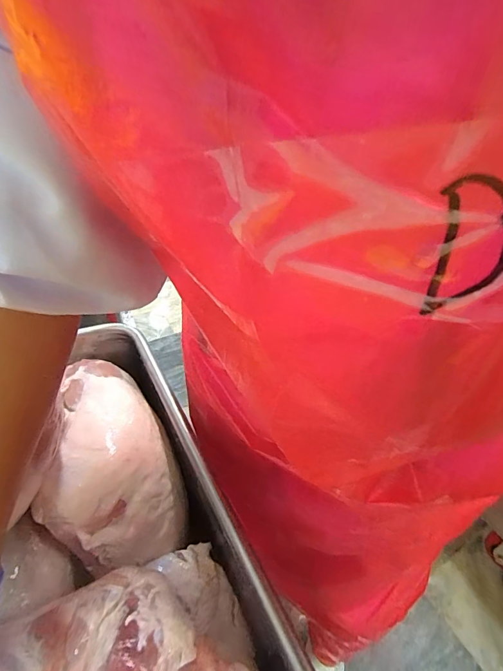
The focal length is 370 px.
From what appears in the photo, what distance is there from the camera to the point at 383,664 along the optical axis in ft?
2.840

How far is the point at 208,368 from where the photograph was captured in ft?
1.470

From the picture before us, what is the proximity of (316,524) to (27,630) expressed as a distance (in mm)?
296

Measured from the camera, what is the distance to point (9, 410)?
0.873 ft

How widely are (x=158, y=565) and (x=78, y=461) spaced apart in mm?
164

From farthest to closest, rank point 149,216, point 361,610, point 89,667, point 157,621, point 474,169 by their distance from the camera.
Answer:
point 361,610
point 157,621
point 89,667
point 149,216
point 474,169

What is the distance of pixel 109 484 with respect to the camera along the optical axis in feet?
1.470

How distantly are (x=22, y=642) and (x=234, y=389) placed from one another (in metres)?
0.271

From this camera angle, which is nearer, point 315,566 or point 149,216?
point 149,216

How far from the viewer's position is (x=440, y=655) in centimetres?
89.1

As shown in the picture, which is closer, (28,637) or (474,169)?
(474,169)

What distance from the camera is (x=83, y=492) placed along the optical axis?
432mm

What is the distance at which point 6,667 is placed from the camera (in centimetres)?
25.8

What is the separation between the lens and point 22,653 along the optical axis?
0.875 ft

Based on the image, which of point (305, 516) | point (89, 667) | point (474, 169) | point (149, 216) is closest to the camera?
point (474, 169)

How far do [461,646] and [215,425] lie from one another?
0.950 meters

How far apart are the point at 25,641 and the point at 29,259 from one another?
0.285 m

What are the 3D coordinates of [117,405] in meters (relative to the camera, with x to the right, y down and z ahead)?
(-0.195, 0.101, 0.533)

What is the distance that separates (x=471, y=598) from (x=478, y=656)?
12.5 cm

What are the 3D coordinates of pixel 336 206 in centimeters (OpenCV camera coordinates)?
(2.0, -3.0, 8.5)

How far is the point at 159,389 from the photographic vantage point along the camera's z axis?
539 mm

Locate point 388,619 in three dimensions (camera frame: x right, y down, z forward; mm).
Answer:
(208, 432, 559)

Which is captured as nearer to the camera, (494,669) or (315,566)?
(315,566)
